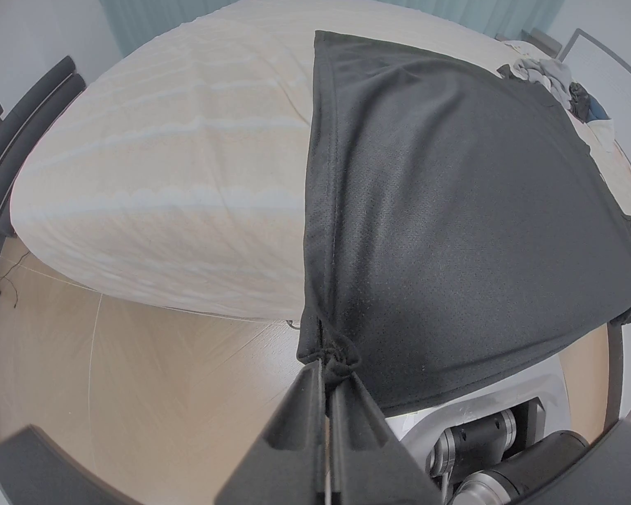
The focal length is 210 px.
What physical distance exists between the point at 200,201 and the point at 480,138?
27.6 centimetres

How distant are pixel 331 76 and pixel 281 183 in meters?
0.15

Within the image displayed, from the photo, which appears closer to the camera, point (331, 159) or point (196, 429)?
point (331, 159)

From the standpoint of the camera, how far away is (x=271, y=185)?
145mm

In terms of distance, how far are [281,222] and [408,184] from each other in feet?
0.34

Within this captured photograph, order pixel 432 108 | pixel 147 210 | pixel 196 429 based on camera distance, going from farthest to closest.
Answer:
1. pixel 196 429
2. pixel 432 108
3. pixel 147 210

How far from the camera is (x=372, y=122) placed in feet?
0.55

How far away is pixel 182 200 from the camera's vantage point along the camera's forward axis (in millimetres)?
144

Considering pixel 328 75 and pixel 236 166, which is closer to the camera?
pixel 236 166

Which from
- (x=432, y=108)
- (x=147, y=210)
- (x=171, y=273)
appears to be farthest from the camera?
(x=171, y=273)

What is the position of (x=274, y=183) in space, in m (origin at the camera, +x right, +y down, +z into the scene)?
(-0.029, -0.048, 0.145)

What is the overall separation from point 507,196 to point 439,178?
0.08 metres

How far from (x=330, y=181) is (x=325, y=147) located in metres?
0.03

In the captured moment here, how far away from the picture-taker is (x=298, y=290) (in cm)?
22.6

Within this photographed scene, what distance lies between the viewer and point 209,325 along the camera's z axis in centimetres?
50.2

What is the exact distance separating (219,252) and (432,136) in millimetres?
216

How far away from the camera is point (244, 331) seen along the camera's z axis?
19.64 inches

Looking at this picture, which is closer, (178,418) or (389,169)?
(389,169)

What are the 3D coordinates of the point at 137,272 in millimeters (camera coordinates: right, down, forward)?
(-224, 24, 222)

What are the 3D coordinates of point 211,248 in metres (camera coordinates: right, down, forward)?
(-0.084, -0.004, 0.164)

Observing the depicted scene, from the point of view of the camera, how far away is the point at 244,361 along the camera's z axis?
0.47 metres

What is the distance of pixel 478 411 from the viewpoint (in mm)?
213

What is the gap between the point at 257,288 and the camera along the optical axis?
0.751 ft
